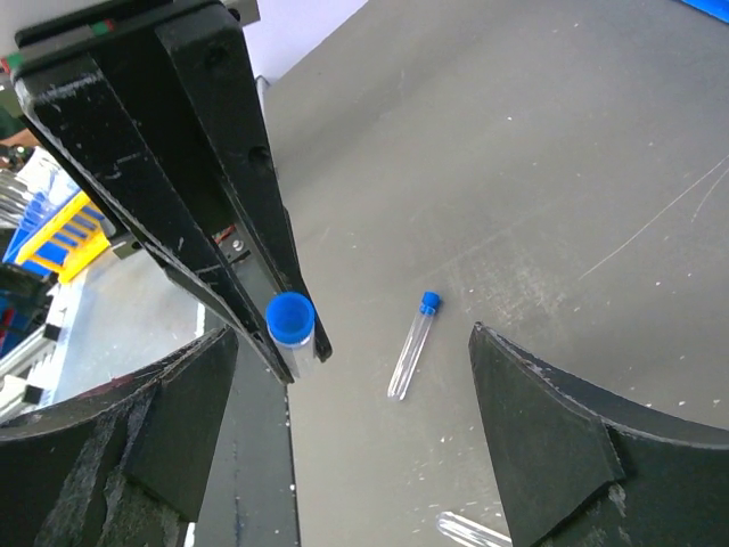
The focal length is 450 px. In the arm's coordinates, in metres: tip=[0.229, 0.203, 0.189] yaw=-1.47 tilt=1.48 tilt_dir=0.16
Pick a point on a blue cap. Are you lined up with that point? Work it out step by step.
Blue cap: at (289, 312)
Spot straight below the gripper: (353, 337)
Error right in the image ≈ 0.004 m
Error up in the image ≈ -0.008 m (as if seen from straight overhead; perspective puts the point's pixel above the landing spot)
Image right, in the arm's axes = (cos(yaw), sin(yaw)) = (cos(-1.47), sin(-1.47)) = (0.101, -0.995)
Image up, in the arm's axes = (-sin(yaw), cos(yaw)) = (0.995, 0.101)
Move = error right × image right + error up × image up = 0.004 × (0.101, -0.995) + (-0.008) × (0.995, 0.101) = (-0.008, -0.005) m
New position = tip + move = (0.229, 0.203) + (-0.008, -0.005) = (0.221, 0.198) m
Distance to move = √((-0.008)² + (-0.005)²) = 0.009 m
Lined up (within 0.02 m)? 0.009 < 0.02, so yes
